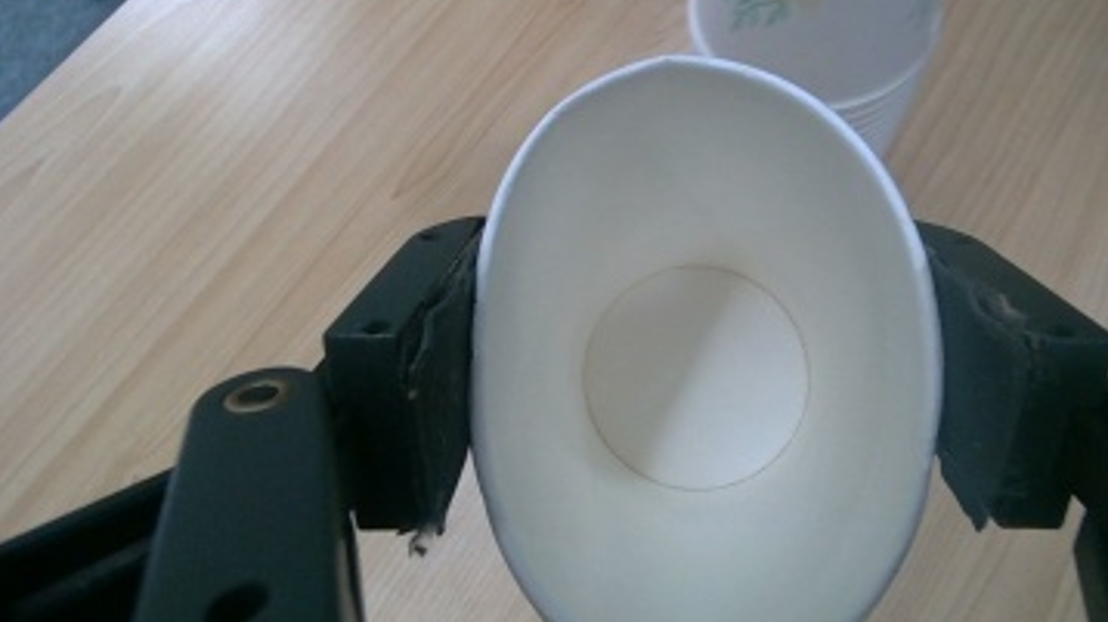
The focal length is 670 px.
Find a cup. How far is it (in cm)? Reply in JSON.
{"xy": [704, 369], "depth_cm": 12.7}
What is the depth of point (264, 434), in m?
0.07
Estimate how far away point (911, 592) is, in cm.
23.1
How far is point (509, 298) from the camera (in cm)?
9.8
